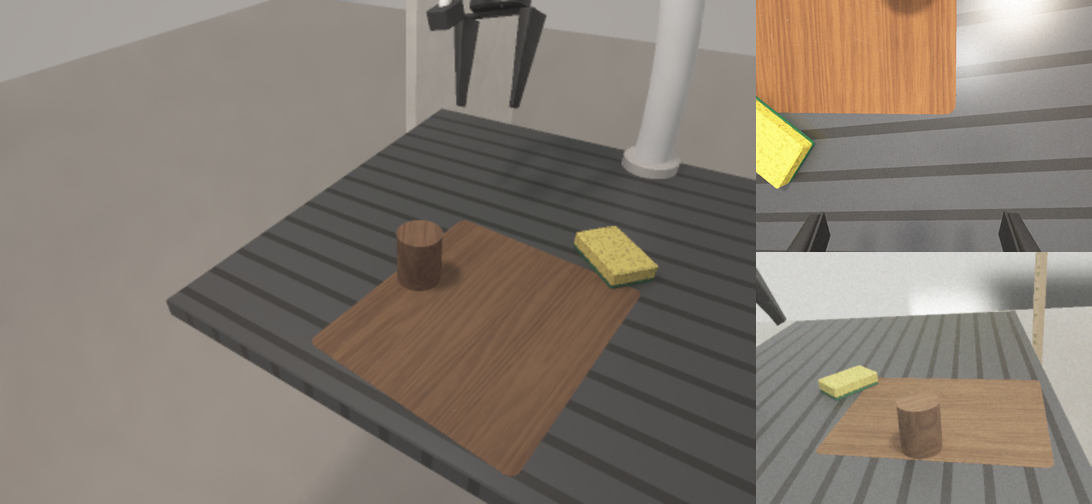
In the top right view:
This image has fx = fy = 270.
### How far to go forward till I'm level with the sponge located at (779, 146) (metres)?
0.163

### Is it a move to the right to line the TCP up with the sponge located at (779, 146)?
no

